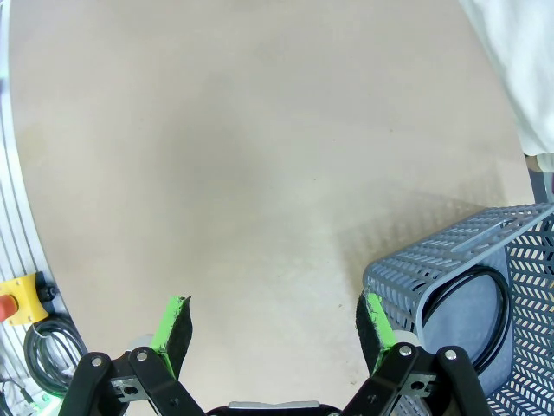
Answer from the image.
Estimate how far the point at column 472, row 355 lies from the point at column 421, row 102 in the physical scene. Measure in millimetres. Return JSON.
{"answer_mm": 326}
I'd like to know the distance between the point at column 245, row 239 and the point at column 471, row 136. Measure in millimetres. Return JSON.
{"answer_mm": 289}
I'd like the distance from the camera to the point at column 421, row 102. Measure in millimetres. Return JSON.
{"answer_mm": 310}
What is the depth separation between the point at column 71, row 55 and the point at column 472, row 355, the farther of the two (millimetres)? Return JSON.
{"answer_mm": 62}
